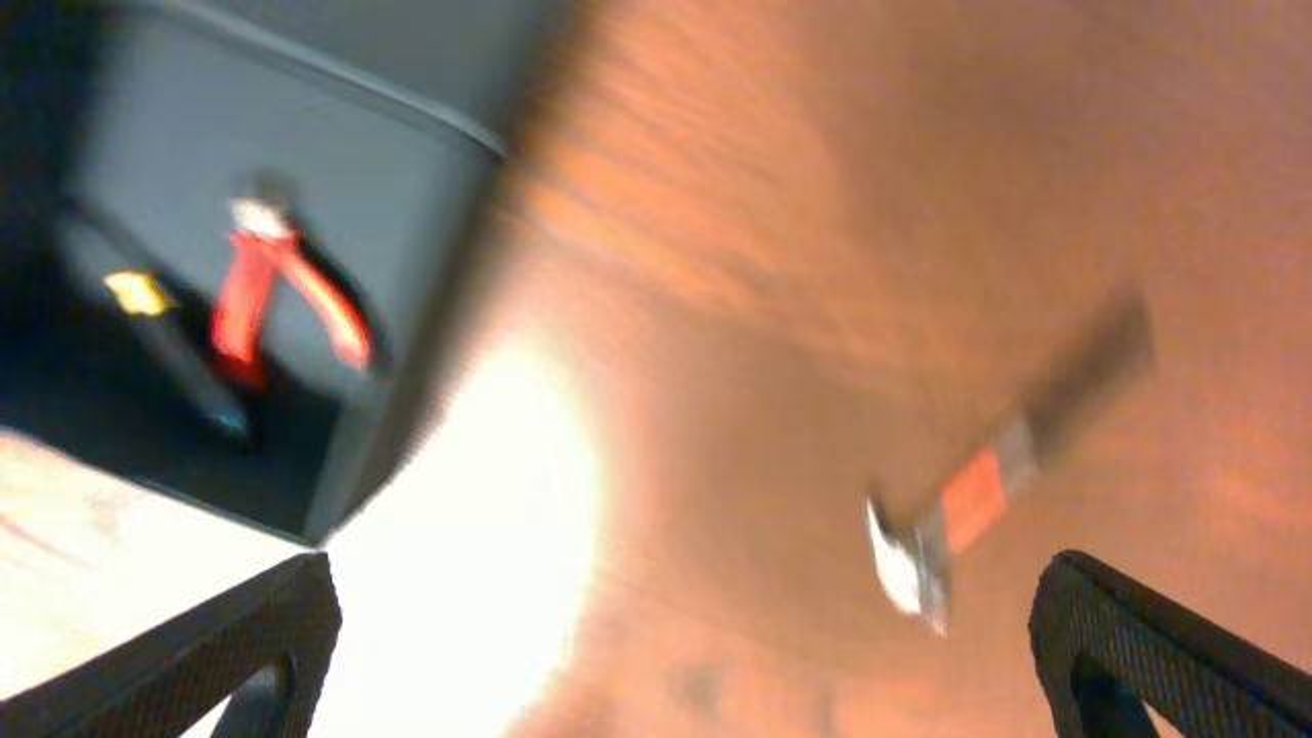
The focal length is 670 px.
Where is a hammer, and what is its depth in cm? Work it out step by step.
Location: (917, 550)
Edges: (886, 592), (1104, 307)
Size in the image = √((1104 − 886)² + (592 − 307)²) = 359 px
True size ≈ 18.7 cm
Depth = focal length × true size ÷ size in the image = 670 × 18.7 ÷ 359 = 34.9 cm
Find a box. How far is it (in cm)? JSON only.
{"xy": [339, 95], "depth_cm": 31.9}
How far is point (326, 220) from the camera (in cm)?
32.8
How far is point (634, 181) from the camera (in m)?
0.33
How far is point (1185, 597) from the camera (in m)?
0.36
